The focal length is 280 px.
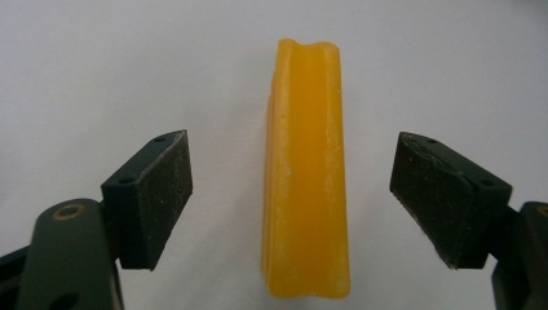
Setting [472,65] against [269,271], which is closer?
[269,271]

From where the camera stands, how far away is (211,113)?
0.185m

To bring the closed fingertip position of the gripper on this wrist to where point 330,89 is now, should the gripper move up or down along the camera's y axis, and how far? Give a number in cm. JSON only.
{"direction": "up", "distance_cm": 2.3}

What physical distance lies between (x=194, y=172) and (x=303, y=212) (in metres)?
0.092

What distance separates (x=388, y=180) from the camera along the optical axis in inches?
7.14

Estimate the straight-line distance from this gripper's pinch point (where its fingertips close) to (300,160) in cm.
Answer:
0.9

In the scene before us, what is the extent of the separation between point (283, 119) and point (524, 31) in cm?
24.2

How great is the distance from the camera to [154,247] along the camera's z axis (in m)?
0.079

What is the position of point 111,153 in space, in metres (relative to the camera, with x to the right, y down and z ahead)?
(-0.101, -0.001, 0.173)

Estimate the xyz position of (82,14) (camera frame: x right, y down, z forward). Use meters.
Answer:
(-0.136, -0.100, 0.197)

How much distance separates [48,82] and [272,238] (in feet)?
0.605

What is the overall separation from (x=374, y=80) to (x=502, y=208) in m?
0.148

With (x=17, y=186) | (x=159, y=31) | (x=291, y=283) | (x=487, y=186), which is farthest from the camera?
(x=159, y=31)

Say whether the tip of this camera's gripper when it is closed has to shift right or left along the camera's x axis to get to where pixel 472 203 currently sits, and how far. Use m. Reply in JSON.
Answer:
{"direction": "right", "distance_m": 0.045}

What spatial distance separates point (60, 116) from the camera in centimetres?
17.7

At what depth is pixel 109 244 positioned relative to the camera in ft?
0.208

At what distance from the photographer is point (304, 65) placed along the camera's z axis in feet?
0.400

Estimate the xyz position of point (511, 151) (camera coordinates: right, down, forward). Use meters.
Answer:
(0.166, -0.002, 0.194)

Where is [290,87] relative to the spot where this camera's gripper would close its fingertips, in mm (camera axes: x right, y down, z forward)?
(2, -24, 11)

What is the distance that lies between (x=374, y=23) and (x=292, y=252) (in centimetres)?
18.9

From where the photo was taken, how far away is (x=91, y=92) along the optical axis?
0.182 metres

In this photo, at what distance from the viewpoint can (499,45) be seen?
8.60 inches

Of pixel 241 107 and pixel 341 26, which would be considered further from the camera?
pixel 341 26

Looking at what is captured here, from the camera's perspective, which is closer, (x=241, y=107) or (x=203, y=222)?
(x=203, y=222)

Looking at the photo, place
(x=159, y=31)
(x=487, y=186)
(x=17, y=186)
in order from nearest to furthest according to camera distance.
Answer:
(x=487, y=186) → (x=17, y=186) → (x=159, y=31)

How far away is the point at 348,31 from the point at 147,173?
188 mm

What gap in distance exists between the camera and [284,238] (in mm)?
101
